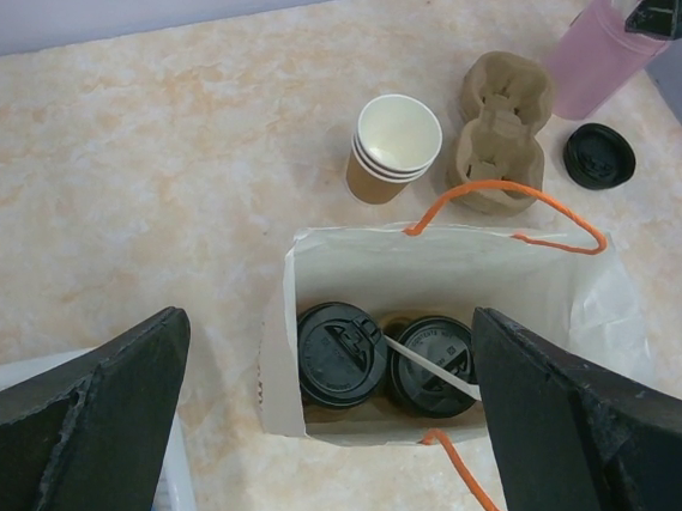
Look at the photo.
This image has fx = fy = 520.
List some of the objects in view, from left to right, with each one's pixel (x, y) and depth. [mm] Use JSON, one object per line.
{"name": "black plastic lid", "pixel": [343, 352], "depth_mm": 430}
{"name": "white paper cup", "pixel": [398, 133], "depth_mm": 526}
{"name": "black plastic lid", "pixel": [445, 341], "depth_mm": 456}
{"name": "brown cardboard cup carrier", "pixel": [506, 99], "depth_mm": 674}
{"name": "white paper bag", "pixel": [572, 290], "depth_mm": 362}
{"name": "black plastic lid", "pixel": [596, 156], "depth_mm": 692}

